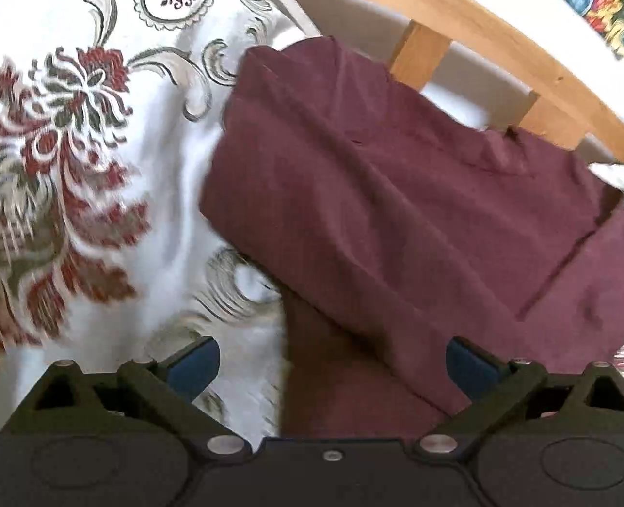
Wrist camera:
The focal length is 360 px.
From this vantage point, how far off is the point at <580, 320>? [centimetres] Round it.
The distance from the camera to the point at <580, 320> is 24 cm.

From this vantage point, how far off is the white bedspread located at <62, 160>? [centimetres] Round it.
The distance from the camera to the white bedspread located at <62, 160> is 15 cm.

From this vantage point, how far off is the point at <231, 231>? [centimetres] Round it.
The distance from the camera to the point at <231, 231> is 21 cm.

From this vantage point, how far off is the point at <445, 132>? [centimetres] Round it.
The distance from the camera to the point at <445, 132> is 32 cm.

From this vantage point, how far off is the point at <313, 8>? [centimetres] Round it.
The distance from the camera to the point at <313, 8> is 32 cm.

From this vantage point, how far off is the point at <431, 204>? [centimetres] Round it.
The distance from the camera to the point at <431, 204> is 26 cm.

